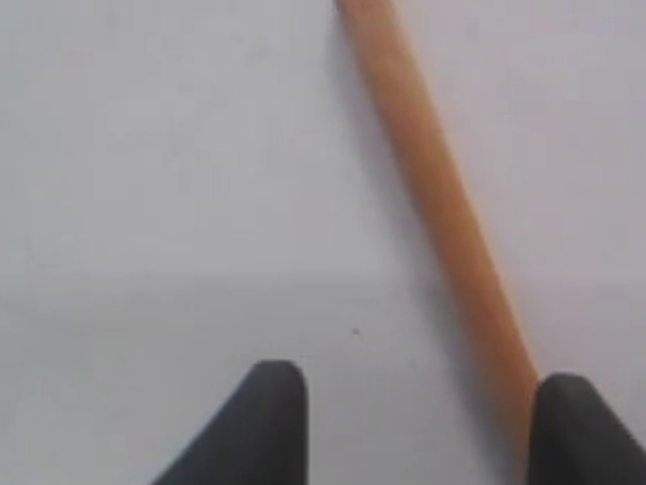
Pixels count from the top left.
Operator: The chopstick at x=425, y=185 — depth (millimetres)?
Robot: 138 millimetres.
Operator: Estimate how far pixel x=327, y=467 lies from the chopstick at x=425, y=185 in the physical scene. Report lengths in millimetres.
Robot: 45 millimetres.
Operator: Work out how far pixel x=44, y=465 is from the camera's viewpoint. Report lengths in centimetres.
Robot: 15.2 centimetres.
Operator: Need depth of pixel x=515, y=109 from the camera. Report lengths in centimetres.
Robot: 13.8 centimetres.
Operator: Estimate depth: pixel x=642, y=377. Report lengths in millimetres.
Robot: 148 millimetres.
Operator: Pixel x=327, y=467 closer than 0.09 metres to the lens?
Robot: No.
